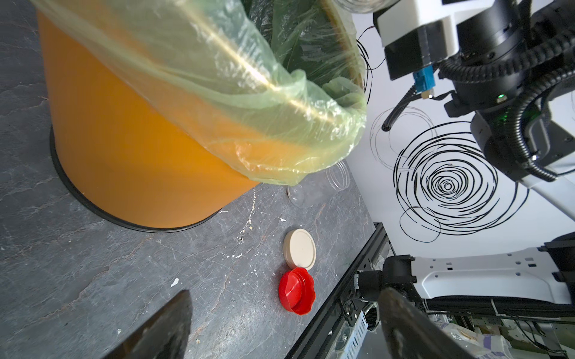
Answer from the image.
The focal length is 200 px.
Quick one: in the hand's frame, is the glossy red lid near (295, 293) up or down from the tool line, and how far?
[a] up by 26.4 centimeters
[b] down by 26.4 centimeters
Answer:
[b]
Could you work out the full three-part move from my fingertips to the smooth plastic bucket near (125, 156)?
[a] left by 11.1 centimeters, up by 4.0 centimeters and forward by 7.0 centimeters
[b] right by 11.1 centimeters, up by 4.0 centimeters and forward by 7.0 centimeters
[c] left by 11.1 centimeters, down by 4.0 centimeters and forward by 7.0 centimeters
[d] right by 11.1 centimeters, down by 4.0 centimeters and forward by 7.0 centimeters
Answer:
[a]
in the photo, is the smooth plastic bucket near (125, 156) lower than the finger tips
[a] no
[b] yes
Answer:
[a]
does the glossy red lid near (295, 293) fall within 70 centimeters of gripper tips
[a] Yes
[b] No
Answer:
[a]
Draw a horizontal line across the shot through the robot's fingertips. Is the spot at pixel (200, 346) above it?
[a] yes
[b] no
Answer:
[b]
